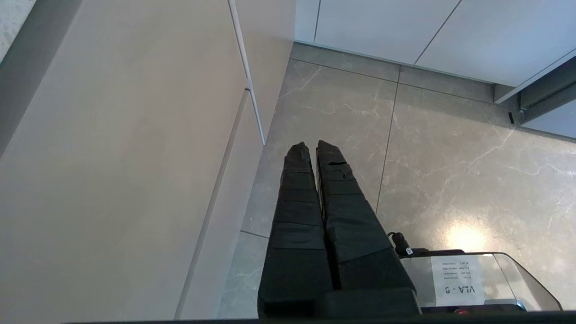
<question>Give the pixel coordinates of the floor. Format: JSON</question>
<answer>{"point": [450, 158]}</answer>
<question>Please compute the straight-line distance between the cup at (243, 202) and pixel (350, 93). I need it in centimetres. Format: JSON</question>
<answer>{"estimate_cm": null}</answer>
